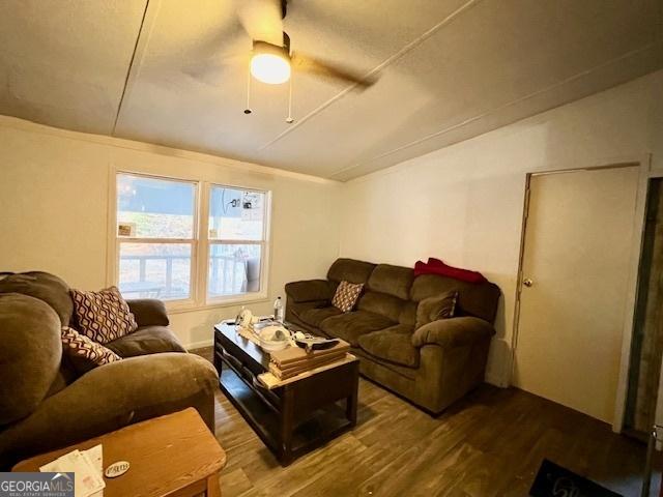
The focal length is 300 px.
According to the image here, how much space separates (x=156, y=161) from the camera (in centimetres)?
298

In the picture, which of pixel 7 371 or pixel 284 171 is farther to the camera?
pixel 284 171

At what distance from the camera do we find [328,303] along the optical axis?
3.82 metres

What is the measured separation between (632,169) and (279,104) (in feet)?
8.77

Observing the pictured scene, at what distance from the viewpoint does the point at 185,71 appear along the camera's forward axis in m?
1.86

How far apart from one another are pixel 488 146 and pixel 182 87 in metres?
2.68

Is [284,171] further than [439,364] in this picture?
Yes

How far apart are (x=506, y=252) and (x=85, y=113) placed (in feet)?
12.1

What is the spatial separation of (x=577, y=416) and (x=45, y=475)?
3192mm

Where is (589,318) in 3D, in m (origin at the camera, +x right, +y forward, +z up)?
(2.04, 2.34, -0.55)

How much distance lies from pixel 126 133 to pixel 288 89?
1.62 meters

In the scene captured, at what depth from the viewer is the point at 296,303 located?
3.64 metres

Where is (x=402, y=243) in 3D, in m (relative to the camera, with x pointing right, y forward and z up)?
(0.87, 3.65, 0.06)

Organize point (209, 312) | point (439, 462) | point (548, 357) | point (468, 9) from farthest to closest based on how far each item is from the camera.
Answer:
point (209, 312), point (548, 357), point (439, 462), point (468, 9)

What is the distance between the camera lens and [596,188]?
232 centimetres

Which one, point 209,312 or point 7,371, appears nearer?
point 7,371

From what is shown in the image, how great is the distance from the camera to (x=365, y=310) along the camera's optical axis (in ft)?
11.2

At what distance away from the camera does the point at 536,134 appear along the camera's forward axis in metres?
2.57

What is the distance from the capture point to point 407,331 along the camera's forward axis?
2.73 meters

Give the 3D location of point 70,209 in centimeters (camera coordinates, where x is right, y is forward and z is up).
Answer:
(-227, 258, 34)

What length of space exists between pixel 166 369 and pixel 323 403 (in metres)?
0.97

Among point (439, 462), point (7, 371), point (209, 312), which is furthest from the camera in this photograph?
point (209, 312)

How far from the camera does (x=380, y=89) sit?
2162 millimetres
